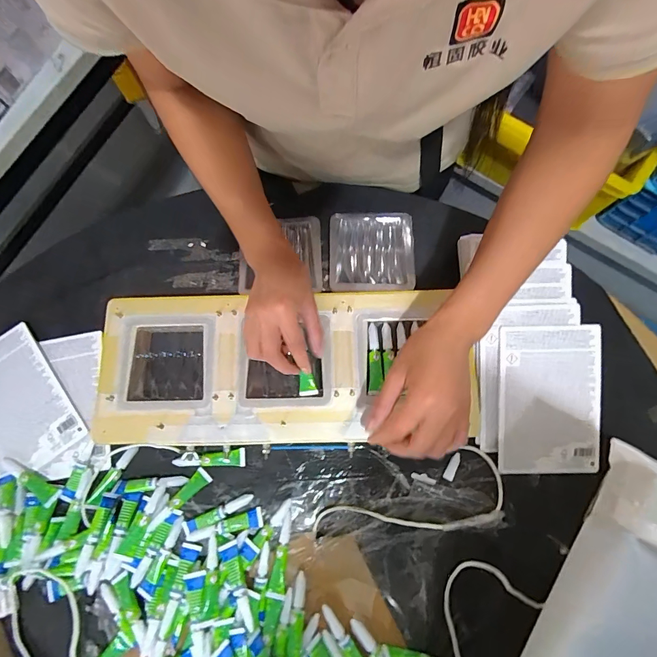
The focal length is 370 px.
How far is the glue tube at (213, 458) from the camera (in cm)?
43.0
